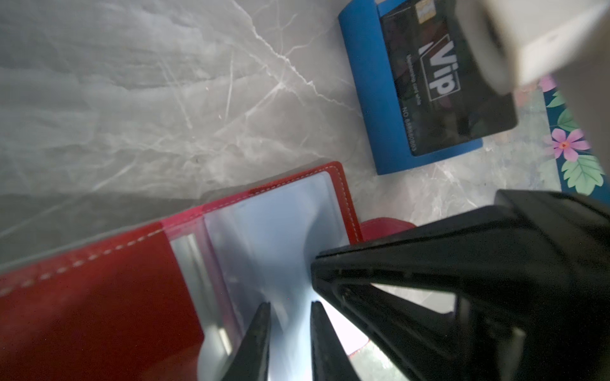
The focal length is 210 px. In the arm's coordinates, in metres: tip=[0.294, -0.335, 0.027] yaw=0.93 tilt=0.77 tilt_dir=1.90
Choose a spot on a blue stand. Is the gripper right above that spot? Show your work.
Blue stand: at (366, 98)
Spot straight below the gripper: (278, 304)
Offset right in the picture ≈ 0.059 m
Offset up in the picture ≈ 0.115 m
Picture right, in the arm's axes = (cos(yaw), sin(yaw)) = (cos(0.93), sin(0.93)) = (0.598, 0.802)
Picture up, in the arm's axes = (-sin(yaw), cos(yaw)) = (-0.802, 0.598)
Move = offset right × picture right + offset up × picture up = 0.059 × (0.598, 0.802) + 0.115 × (-0.802, 0.598) = (-0.057, 0.116) m
New position = tip + move = (0.294, -0.335) + (-0.057, 0.116) = (0.237, -0.219) m
Length of the move = √((-0.057)² + 0.116²) = 0.129 m
Lined up (within 0.02 m)? 0.129 ≥ 0.02, so no
